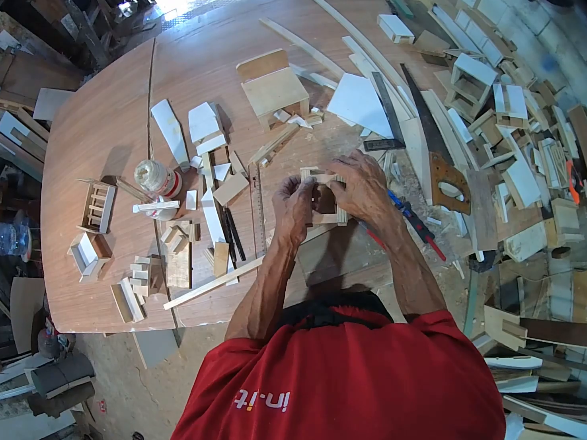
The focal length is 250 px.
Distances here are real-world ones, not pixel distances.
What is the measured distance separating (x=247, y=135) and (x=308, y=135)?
0.539 ft

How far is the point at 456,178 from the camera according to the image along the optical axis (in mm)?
511

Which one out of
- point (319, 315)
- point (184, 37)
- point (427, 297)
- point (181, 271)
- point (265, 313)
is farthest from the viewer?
point (184, 37)

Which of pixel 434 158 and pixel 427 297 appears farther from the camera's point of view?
pixel 434 158

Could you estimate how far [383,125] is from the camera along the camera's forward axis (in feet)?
1.928

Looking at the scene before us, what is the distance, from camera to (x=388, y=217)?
1.175 ft

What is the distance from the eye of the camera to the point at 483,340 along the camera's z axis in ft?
3.770

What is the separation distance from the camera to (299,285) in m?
0.555

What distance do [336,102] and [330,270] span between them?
0.436 m

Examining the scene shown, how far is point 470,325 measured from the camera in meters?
1.183

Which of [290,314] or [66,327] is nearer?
[290,314]

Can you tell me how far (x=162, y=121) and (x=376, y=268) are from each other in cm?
76.2

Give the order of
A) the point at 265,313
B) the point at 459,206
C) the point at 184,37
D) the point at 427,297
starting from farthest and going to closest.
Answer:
the point at 184,37
the point at 459,206
the point at 265,313
the point at 427,297

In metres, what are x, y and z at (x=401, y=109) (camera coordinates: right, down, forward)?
(0.302, -0.306, 0.582)

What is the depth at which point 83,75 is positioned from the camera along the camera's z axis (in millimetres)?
1549

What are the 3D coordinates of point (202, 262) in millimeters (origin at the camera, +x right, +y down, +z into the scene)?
(-233, 110, 592)

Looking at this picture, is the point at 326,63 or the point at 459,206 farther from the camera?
the point at 326,63

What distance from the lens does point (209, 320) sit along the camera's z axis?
57.9 cm

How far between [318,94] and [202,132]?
0.342 metres

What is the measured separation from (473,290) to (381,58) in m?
1.418

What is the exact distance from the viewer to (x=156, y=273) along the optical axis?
60.0cm

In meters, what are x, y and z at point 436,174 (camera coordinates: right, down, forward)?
(0.349, -0.113, 0.516)

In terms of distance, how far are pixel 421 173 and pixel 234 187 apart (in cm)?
48.0
